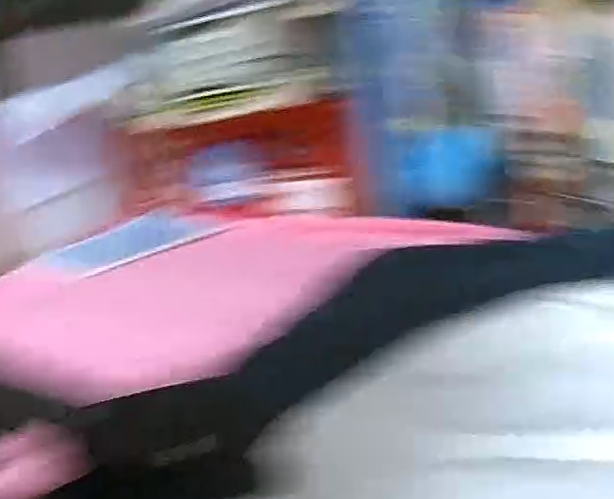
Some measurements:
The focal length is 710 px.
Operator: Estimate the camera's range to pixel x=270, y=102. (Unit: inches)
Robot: 25.0 inches
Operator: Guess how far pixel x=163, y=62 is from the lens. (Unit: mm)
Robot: 774 millimetres
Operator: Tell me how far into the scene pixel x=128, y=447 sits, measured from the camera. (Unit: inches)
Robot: 8.6 inches
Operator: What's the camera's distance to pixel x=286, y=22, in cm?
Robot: 68.6 centimetres
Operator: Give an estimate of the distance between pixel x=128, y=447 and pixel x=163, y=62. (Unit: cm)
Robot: 62.9 centimetres
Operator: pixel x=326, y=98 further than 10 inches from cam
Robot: yes
